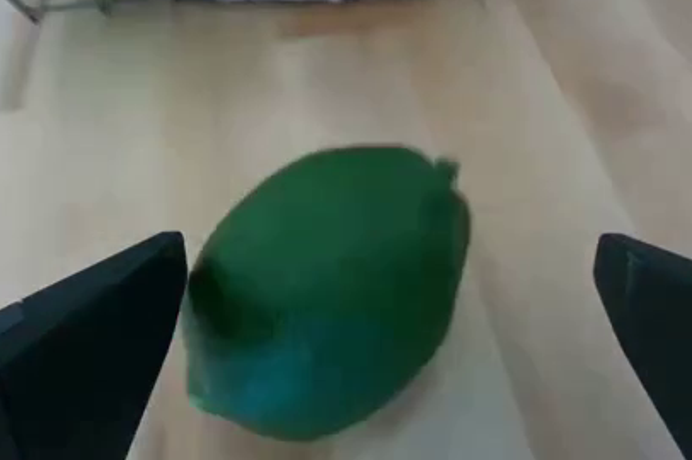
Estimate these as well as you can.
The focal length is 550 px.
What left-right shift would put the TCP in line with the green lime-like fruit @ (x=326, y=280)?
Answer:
left 0.013 m
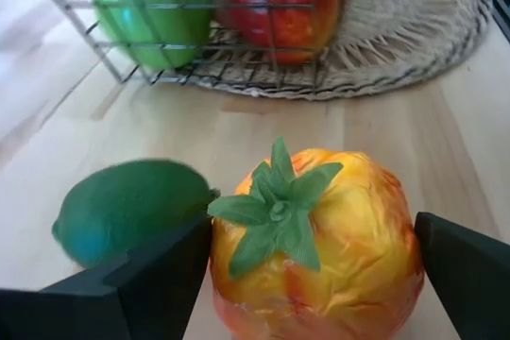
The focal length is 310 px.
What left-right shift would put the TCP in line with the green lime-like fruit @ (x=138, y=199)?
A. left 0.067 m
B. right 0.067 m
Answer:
A. left 0.067 m
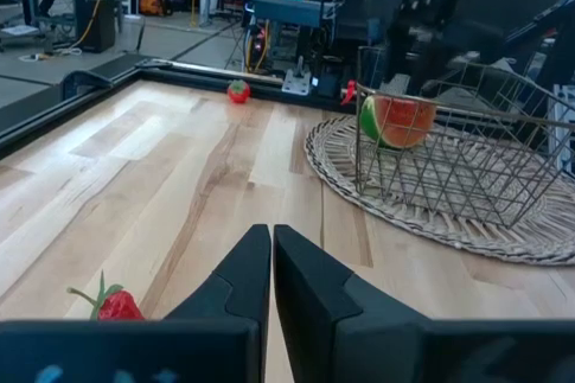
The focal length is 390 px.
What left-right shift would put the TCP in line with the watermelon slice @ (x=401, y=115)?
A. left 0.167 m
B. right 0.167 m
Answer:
B. right 0.167 m
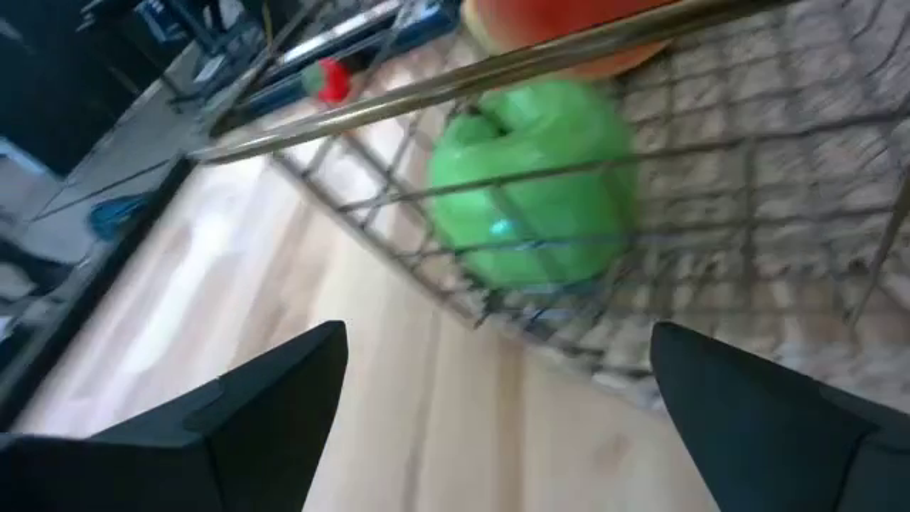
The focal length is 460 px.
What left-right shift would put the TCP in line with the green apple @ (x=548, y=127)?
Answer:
right 0.018 m
